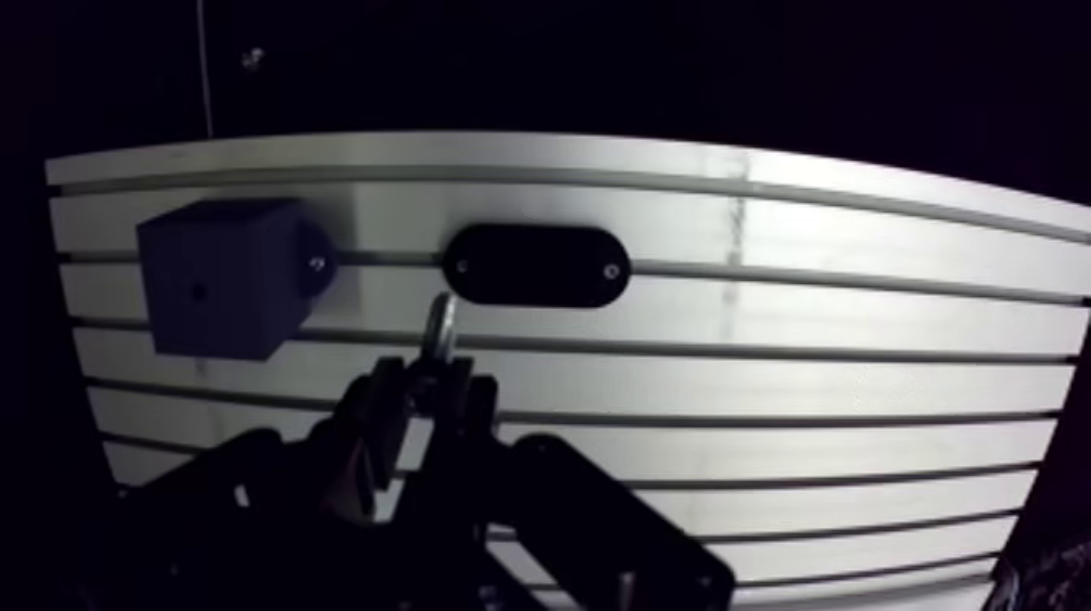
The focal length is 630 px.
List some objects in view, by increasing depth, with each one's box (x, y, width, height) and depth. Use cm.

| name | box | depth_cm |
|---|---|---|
| blue box | [138, 198, 198, 161] | 28.7 |
| black oval plate | [442, 224, 190, 85] | 34.4 |

